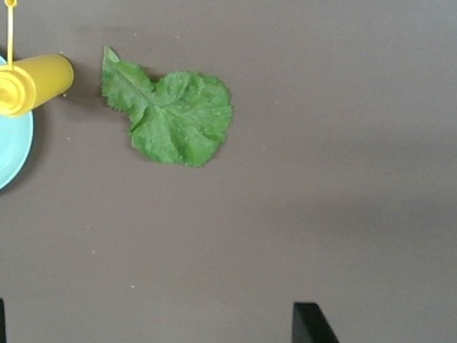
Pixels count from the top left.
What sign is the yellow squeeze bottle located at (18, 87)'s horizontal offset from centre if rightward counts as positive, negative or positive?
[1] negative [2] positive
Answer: [1] negative
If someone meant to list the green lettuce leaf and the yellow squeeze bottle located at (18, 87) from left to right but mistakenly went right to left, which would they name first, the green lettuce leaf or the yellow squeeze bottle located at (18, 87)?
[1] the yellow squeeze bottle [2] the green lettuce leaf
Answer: [2] the green lettuce leaf
